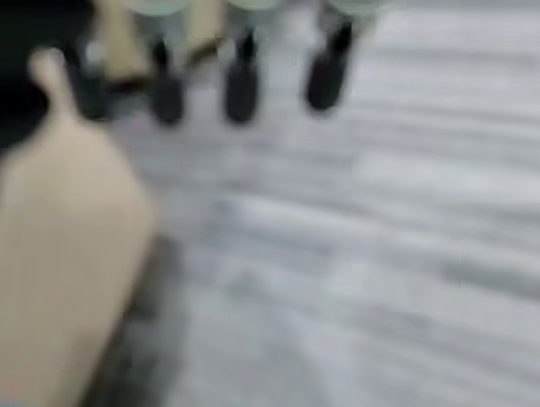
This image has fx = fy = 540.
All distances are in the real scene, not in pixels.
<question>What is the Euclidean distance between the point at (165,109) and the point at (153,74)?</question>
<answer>around 1.2 cm</answer>
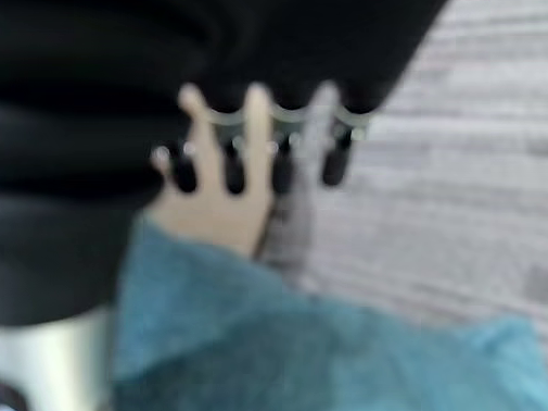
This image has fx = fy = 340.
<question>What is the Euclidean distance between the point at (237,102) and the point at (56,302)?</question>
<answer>around 9.0 cm</answer>
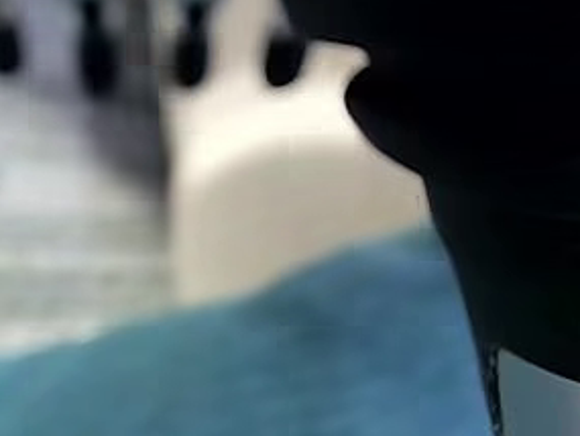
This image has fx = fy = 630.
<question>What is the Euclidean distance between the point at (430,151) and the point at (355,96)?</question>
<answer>around 1.2 cm</answer>
